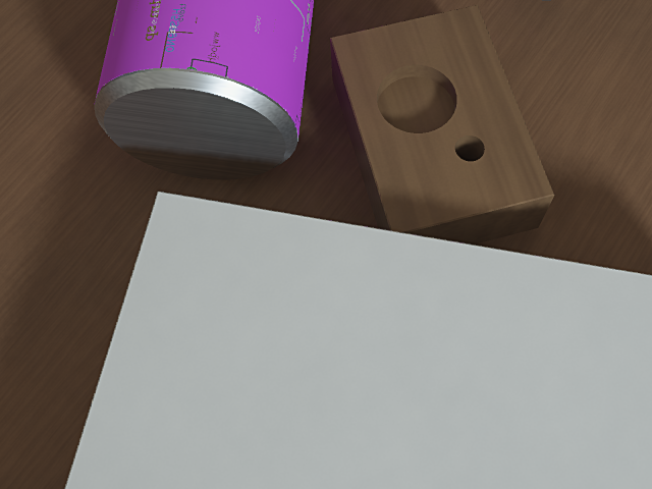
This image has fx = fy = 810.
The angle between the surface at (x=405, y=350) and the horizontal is 0 deg.
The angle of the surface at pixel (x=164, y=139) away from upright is 0 deg.
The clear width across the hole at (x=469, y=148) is 1.1 cm.
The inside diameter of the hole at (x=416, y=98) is 3.1 cm.
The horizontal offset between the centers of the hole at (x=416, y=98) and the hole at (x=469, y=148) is 2.9 cm.
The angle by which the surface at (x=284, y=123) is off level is 78 deg.
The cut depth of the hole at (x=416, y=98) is 0.8 cm.
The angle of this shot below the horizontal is 67 deg.
